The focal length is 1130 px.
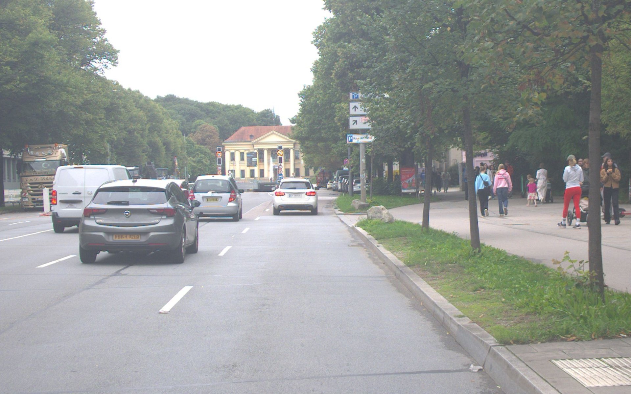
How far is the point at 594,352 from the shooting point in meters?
8.29

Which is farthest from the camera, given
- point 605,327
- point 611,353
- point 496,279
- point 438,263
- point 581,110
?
point 581,110

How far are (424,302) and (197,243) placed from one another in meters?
7.95

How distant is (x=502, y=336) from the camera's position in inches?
359

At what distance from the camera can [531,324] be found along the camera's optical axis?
9.84 meters

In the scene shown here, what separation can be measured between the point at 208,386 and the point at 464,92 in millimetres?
9265

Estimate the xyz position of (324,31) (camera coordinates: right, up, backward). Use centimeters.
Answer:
(68, 985, -6895)

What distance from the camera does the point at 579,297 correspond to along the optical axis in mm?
9852

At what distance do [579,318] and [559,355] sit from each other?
1.32m

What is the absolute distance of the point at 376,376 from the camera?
842 cm

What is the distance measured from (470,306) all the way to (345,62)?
52.1 m

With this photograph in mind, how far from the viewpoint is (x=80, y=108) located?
6989 centimetres

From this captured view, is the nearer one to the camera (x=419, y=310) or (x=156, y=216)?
(x=419, y=310)

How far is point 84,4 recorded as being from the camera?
7608 cm

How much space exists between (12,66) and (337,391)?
55.6 metres

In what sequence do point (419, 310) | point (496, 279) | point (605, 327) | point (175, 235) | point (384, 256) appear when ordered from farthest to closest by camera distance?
point (384, 256) → point (175, 235) → point (496, 279) → point (419, 310) → point (605, 327)

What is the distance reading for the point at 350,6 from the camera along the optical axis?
2266 inches

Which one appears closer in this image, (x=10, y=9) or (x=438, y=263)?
(x=438, y=263)

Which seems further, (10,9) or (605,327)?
(10,9)

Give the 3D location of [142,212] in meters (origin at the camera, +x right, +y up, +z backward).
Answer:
(-2.79, -0.32, -18.38)

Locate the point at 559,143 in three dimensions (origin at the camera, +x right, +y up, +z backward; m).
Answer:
(10.73, 2.14, -49.09)

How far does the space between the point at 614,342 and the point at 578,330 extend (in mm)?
337

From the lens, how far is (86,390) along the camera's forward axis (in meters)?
7.92
